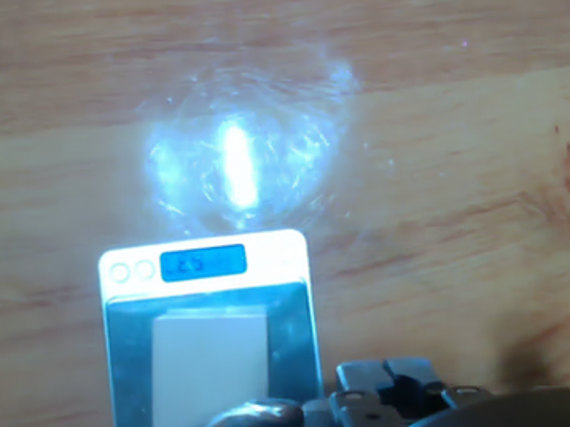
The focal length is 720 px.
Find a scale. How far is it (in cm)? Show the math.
Pixel: (206, 298)
Edge pixels: (107, 356), (316, 332)
Size in pixels = √((316 − 107)² + (356 − 332)²) = 210 px
Physical size ≈ 10.4 cm
Depth = focal length × physical size ÷ size in pixels = 720 × 10.4 ÷ 210 = 35.7 cm
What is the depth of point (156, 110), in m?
0.38
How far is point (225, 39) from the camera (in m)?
0.38
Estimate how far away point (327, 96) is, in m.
0.38
